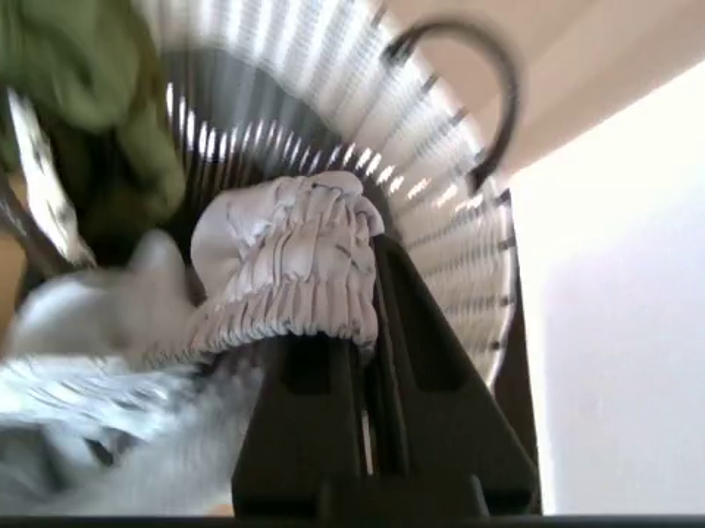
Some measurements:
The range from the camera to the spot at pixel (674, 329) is 65.2 centimeters.
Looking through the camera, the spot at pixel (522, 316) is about 89.2 centimeters away.
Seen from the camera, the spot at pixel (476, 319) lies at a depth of 39.0 centimeters.
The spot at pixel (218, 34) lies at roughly 50.0 centimeters from the camera.
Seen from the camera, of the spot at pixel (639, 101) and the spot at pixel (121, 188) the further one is the spot at pixel (639, 101).
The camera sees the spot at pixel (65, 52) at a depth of 24.5 centimeters.
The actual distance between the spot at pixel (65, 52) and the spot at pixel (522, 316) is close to 82.3 centimeters.
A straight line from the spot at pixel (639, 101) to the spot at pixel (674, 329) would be 33.8 centimeters long.
